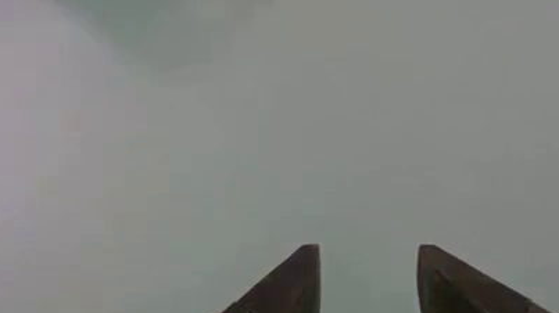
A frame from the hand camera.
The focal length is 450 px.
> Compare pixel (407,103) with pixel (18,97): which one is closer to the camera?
pixel (407,103)
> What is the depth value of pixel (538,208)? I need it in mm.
195 millimeters
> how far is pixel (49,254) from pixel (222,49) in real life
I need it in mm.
135 millimeters
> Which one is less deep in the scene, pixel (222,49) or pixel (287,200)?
pixel (287,200)
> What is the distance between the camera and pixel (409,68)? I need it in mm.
227 millimeters
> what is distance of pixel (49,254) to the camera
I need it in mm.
228 millimeters
